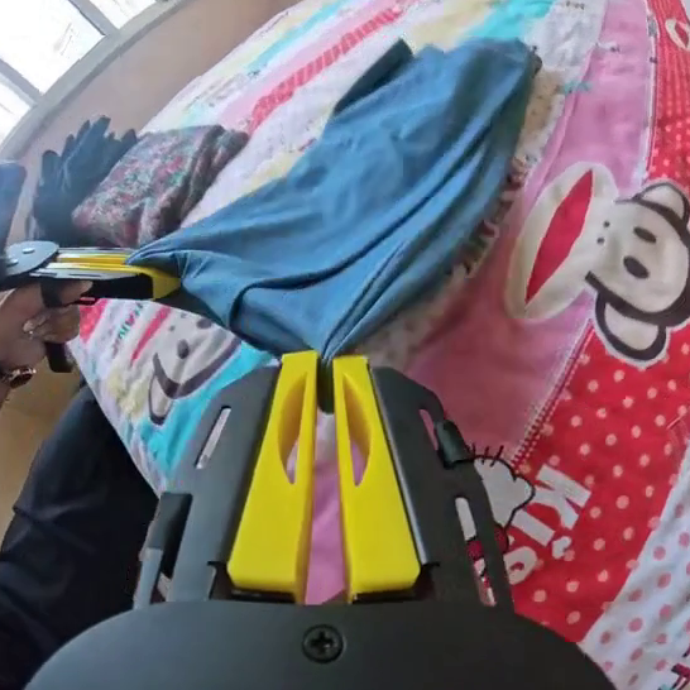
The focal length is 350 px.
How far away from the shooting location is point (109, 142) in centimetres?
62.3

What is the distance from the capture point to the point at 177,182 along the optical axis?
0.51 m

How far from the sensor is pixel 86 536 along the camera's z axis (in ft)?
1.20

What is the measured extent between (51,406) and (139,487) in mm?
1395

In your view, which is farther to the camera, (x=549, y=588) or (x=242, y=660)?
(x=549, y=588)

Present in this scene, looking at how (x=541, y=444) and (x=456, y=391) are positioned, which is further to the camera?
(x=456, y=391)

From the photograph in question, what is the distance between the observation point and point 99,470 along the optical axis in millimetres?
419

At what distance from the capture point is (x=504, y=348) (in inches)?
10.11

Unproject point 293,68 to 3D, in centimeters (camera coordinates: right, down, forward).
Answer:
(-10.2, -61.1, 64.5)

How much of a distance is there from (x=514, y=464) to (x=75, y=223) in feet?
2.59

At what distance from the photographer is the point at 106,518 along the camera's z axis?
0.40 meters

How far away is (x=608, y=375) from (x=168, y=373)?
408 mm

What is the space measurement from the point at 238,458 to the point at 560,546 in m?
0.21

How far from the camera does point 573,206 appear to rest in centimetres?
28.1

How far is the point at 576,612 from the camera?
0.15 metres

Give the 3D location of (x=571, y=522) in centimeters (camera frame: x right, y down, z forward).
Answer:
(14.4, 10.7, 17.8)

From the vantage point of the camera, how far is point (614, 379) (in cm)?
20.8

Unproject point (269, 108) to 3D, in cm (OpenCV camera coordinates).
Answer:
(-13.0, -43.6, 56.0)

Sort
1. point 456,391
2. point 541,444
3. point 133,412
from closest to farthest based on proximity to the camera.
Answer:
point 541,444 < point 456,391 < point 133,412

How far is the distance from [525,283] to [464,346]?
0.252 ft

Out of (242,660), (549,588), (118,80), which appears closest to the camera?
(242,660)

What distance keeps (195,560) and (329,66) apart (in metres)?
0.78

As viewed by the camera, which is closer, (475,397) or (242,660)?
(242,660)
